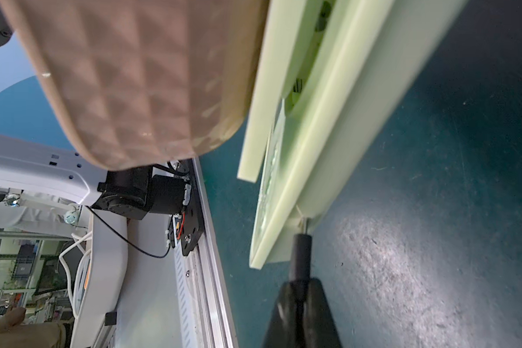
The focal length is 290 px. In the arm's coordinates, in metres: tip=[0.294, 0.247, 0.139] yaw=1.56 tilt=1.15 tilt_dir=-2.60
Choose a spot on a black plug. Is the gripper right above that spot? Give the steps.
Black plug: pixel (301, 251)
Where the gripper would land: (464, 294)
Offset right in the picture ≈ 0.006 m, ignoring height (the point only appears left of the landing spot because of the viewpoint)
Offset up in the picture ≈ 0.014 m
Picture right, in the arm's axes = (cos(yaw), sin(yaw)) = (cos(1.56), sin(1.56)) = (0.011, 1.000)
Picture up, in the arm's axes = (-sin(yaw), cos(yaw)) = (-1.000, 0.011)
Move = offset right × picture right + offset up × picture up = 0.006 × (0.011, 1.000) + 0.014 × (-1.000, 0.011) = (-0.014, 0.006) m
Goal = tip + move = (0.294, 0.247) + (-0.014, 0.006) = (0.280, 0.253) m
Length of the move = √((-0.014)² + 0.006²) = 0.015 m
Lined up (within 0.02 m)? 0.015 < 0.02, so yes
